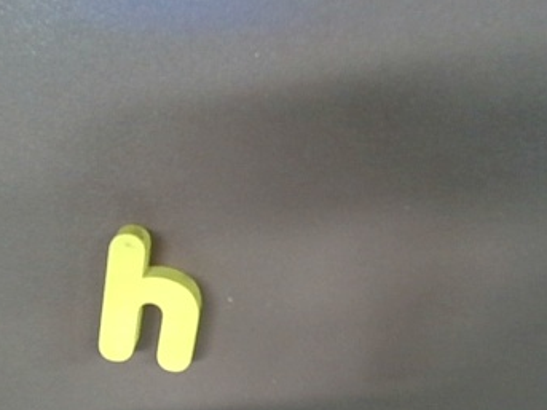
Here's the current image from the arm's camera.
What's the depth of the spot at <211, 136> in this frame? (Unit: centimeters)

Its depth is about 14.2 centimeters.

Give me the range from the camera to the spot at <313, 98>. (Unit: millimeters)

Estimated at 140 millimeters.

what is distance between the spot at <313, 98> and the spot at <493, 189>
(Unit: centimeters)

Best guess: 4.7 centimeters.

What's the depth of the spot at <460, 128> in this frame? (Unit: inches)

Maybe 5.6 inches.

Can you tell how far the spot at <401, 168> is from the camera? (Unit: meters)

Roughly 0.144 meters from the viewpoint.

